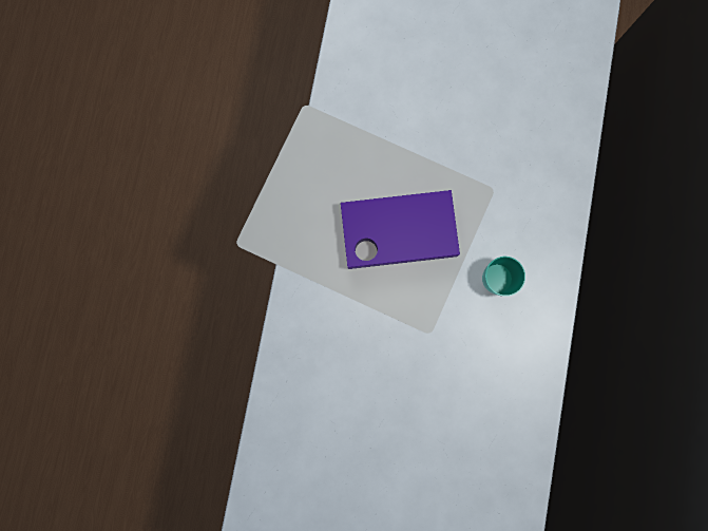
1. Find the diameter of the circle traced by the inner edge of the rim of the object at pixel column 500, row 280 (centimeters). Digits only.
6.6
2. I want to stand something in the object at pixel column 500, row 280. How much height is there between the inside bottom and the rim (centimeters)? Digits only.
6.7
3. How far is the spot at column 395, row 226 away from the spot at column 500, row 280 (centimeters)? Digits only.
22.1
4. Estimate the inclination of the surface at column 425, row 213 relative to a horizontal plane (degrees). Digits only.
0
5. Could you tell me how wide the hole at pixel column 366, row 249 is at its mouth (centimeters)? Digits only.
4.1
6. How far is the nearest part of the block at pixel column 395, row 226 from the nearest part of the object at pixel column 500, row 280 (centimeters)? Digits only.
5.1
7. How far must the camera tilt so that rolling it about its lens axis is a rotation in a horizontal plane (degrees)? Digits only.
5
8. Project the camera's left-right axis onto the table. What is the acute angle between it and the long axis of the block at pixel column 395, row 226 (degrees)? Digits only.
6
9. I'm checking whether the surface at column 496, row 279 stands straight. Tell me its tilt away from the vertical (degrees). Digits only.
90
